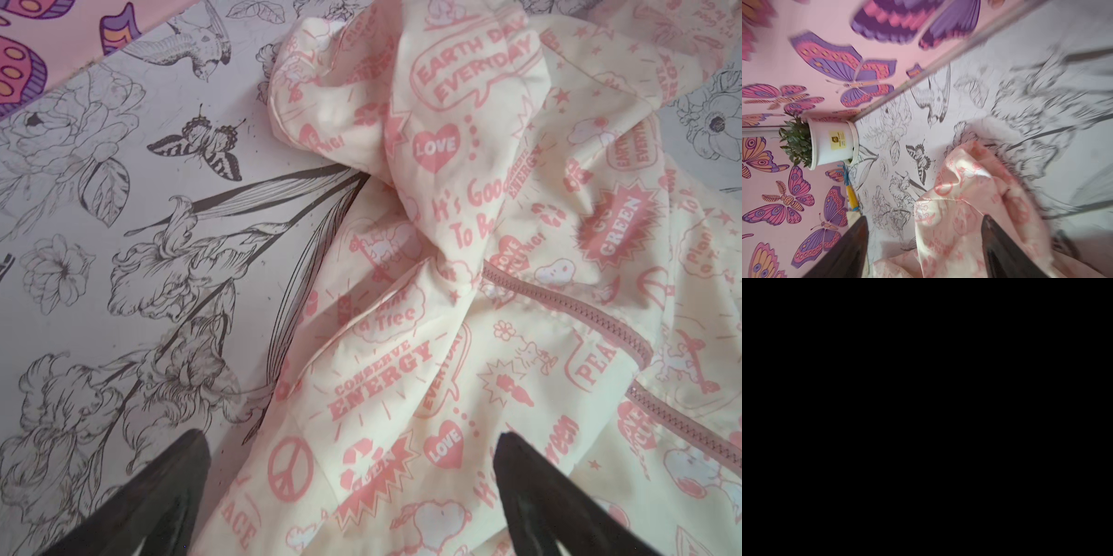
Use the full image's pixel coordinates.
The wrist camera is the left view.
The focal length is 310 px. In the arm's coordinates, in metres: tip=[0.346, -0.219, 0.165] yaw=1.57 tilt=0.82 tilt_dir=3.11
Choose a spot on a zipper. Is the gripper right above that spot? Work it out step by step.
Zipper: at (598, 322)
Spot straight below the gripper: (348, 421)
Offset right in the picture ≈ 0.178 m
Offset up in the picture ≈ 0.059 m
Picture right, in the arm's axes = (cos(yaw), sin(yaw)) = (cos(1.57), sin(1.57)) = (0.001, 1.000)
Picture up, in the arm's axes = (-sin(yaw), cos(yaw)) = (-1.000, 0.001)
Move = offset right · picture right + offset up · picture up = 0.178 · (0.001, 1.000) + 0.059 · (-1.000, 0.001) = (-0.059, 0.178) m
Target = tip + move = (0.346, -0.219) + (-0.059, 0.178) = (0.287, -0.041) m
Length of the move = √((-0.059)² + 0.178²) = 0.188 m
Lined up (within 0.02 m)? 0.188 ≥ 0.02, so no
